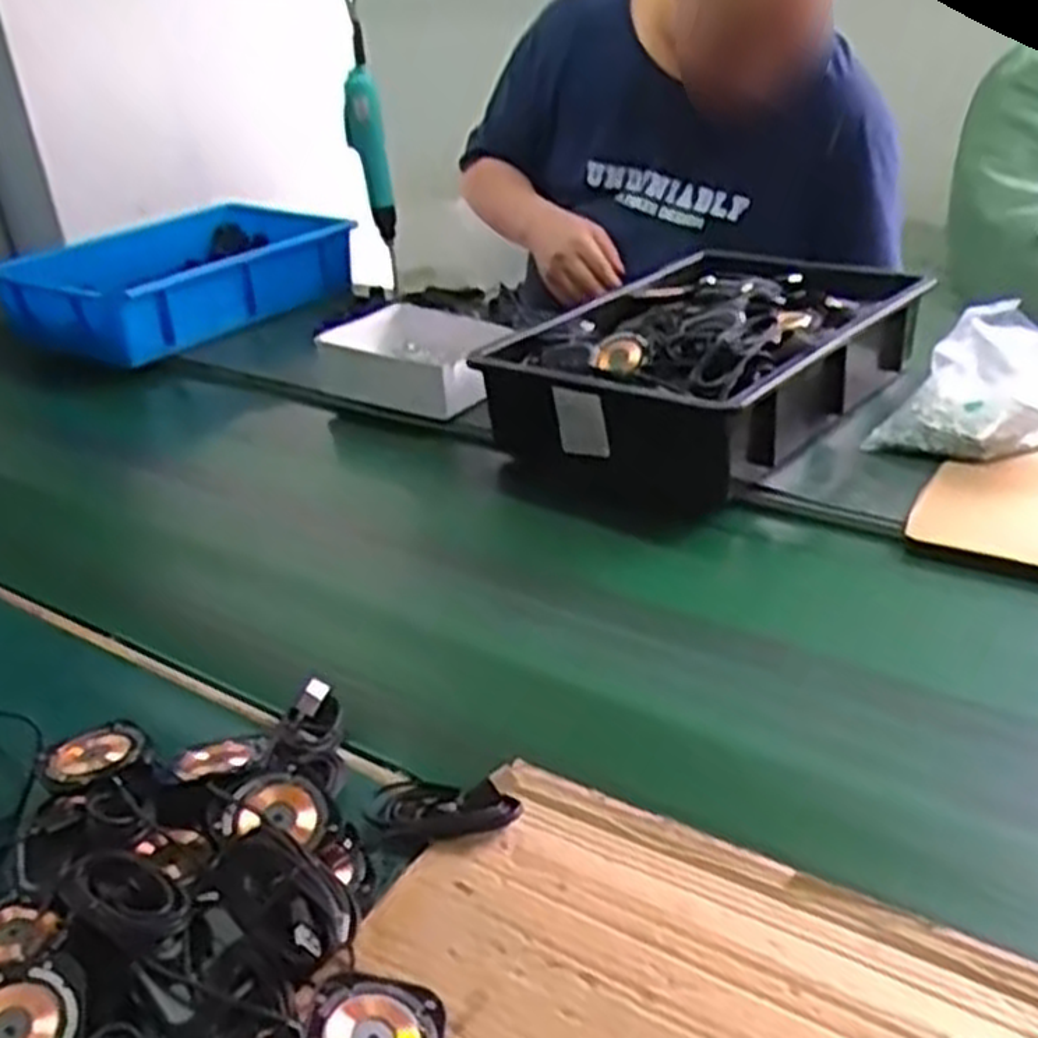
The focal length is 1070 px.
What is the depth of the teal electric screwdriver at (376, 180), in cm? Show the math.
Opposite edges: (359, 64), (393, 290)
Physical size across the line of sight ≈ 28.7 cm
Apparent size = sqrt((393 - 359)^2 + (290 - 64)^2) = 229 px
Distance from the camera = focal length * physical size / apparent size = 1070 * 28.7 / 229 = 134.1 cm
